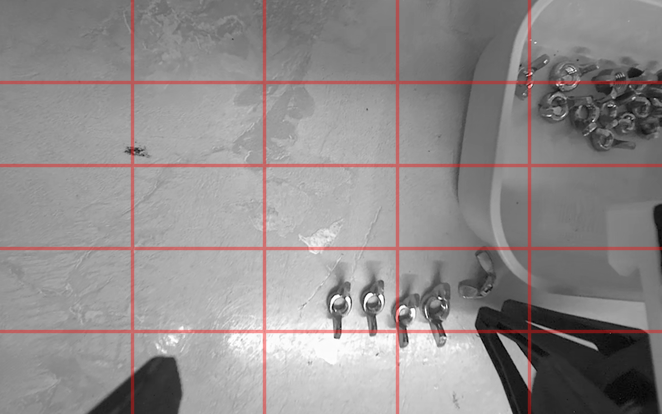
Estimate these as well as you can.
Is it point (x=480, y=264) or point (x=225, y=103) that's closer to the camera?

Point (x=225, y=103)

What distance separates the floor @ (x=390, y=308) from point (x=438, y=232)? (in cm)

5.9 cm

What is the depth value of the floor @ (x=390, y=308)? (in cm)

26.5 cm

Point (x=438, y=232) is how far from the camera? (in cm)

26.3 cm

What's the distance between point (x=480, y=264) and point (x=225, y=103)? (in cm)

20.3 cm

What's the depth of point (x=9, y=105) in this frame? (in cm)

22.0 cm

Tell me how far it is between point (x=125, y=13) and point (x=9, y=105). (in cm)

7.9 cm

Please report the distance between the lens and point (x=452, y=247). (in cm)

26.6 cm

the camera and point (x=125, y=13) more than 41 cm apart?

No

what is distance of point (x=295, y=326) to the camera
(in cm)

25.9 cm

